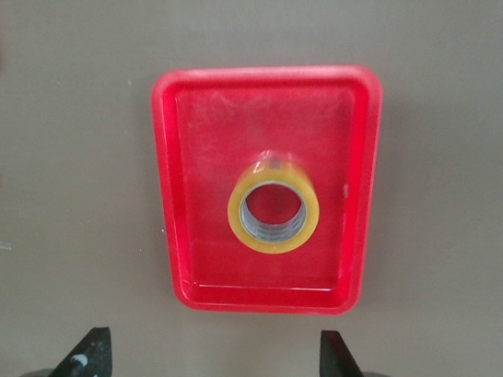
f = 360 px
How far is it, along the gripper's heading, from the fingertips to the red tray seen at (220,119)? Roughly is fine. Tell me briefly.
The red tray seen at (220,119): 31 centimeters.
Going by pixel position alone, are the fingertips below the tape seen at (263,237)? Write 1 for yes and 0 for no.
1.
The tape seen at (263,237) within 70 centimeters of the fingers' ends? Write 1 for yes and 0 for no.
1
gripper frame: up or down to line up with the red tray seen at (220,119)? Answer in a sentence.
The gripper should go up.
